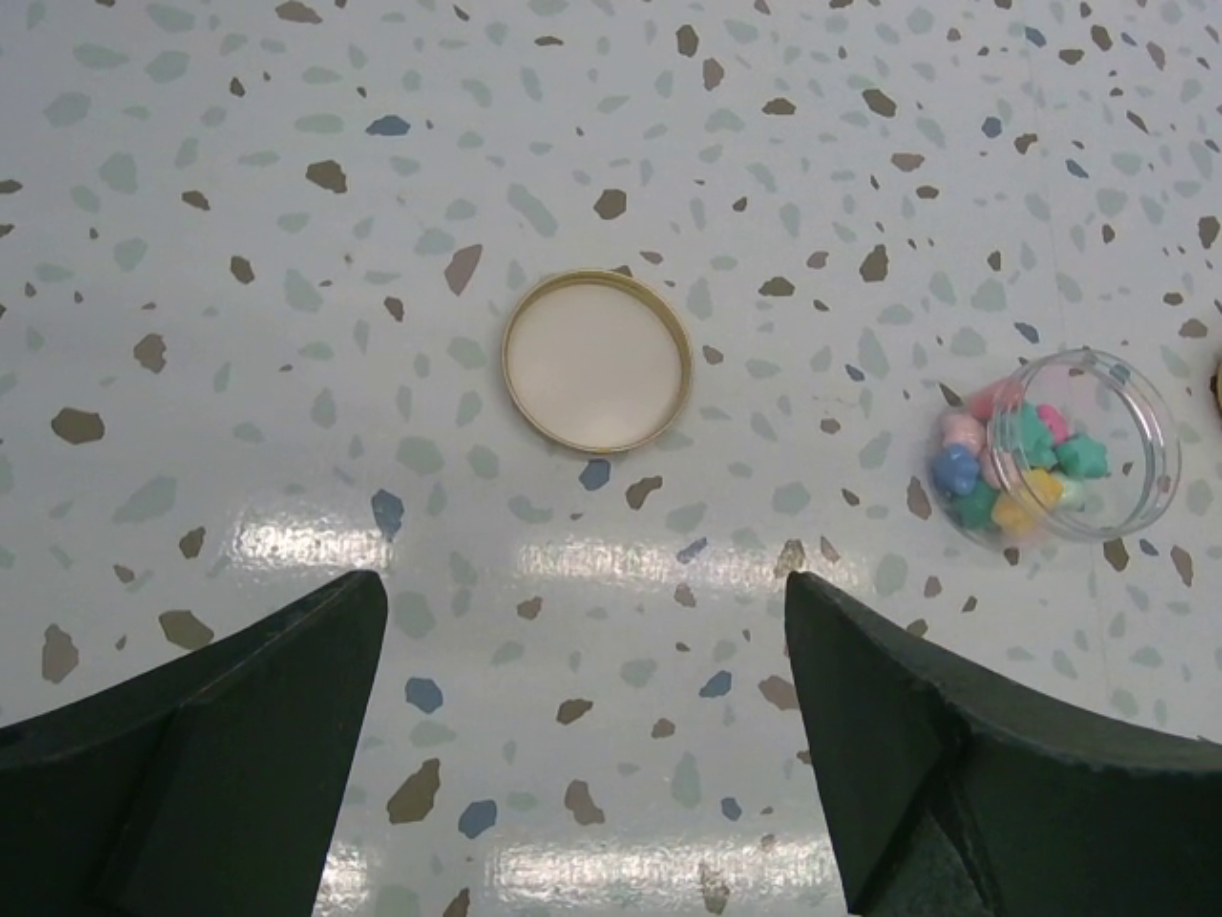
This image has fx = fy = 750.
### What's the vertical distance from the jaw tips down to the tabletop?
I'd estimate 6.5 inches.

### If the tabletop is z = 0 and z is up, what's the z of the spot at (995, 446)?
Its height is 1.1 inches.

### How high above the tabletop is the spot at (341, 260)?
Its height is 0.0 inches.

